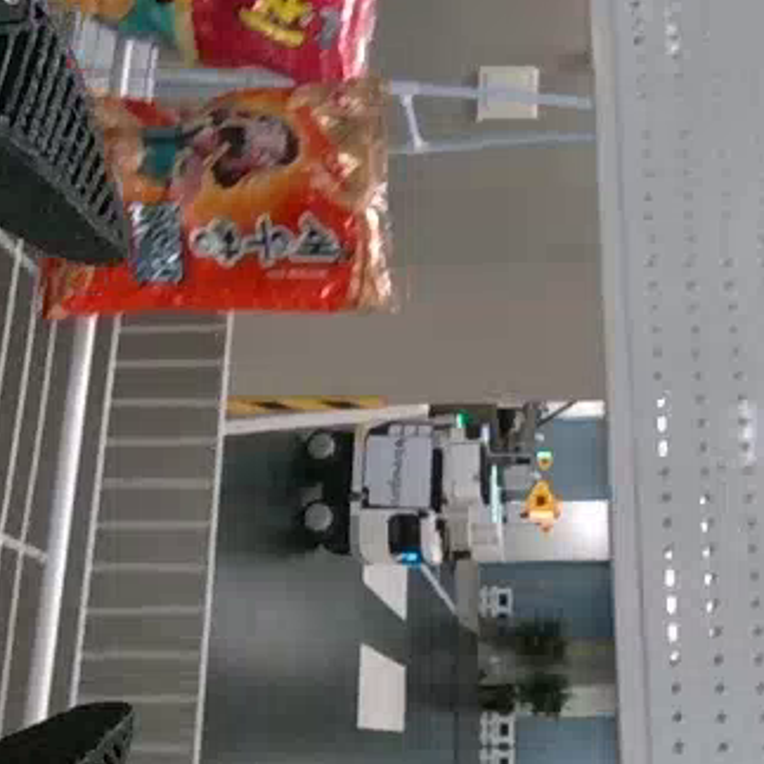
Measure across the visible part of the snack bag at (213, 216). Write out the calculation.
Actual size ≈ 13.4 cm
Opposite edges: (207, 103), (218, 308)
Size in the image = sqrt((218 - 207)^2 + (308 - 103)^2) = 205 px
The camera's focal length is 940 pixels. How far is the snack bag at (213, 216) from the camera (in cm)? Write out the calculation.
Depth = focal length * actual size / size in the image = 940 * 13.4 / 205 = 61.4 cm
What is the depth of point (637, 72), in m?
0.651
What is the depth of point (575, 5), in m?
1.897
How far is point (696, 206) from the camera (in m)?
0.621
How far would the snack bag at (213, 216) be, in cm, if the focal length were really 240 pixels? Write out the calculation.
Depth = focal length * actual size / size in the image = 240 * 13.4 / 205 = 15.7 cm
